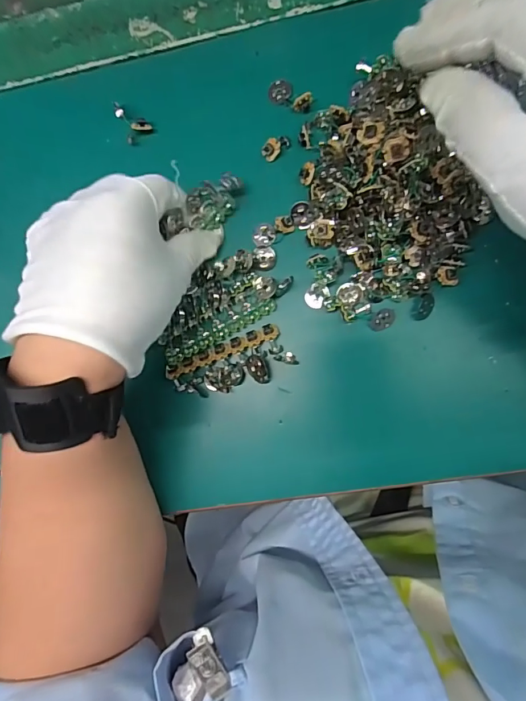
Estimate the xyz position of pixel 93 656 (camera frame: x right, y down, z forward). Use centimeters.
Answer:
(-9.3, 16.9, 24.3)

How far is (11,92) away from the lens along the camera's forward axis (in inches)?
12.31

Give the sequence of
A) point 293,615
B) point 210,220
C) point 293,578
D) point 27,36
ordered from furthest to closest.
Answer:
point 27,36 > point 210,220 > point 293,578 > point 293,615

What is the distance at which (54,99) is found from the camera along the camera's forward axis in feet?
1.01

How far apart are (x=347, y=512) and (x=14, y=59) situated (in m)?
0.42

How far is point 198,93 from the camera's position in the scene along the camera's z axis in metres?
0.30

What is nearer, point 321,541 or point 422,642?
point 422,642

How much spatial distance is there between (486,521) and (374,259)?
185 mm

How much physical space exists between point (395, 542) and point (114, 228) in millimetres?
256

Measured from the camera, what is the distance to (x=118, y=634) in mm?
251

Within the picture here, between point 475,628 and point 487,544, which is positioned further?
point 487,544

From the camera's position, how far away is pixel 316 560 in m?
0.28

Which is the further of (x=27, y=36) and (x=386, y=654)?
(x=27, y=36)

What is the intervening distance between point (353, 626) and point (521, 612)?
0.08 metres

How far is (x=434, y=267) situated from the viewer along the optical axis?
0.858ft

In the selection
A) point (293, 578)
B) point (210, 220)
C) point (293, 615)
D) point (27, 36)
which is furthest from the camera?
point (27, 36)

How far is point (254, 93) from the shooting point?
0.29 metres

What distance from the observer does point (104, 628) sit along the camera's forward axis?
242 mm

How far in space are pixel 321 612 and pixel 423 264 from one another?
196 mm

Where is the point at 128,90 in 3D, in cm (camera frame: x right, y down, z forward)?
(-9.0, -17.5, 29.7)

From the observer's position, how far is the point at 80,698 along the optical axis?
0.23m

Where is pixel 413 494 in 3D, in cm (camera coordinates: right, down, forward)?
(12.5, 12.0, 36.7)

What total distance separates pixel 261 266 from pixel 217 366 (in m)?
0.07
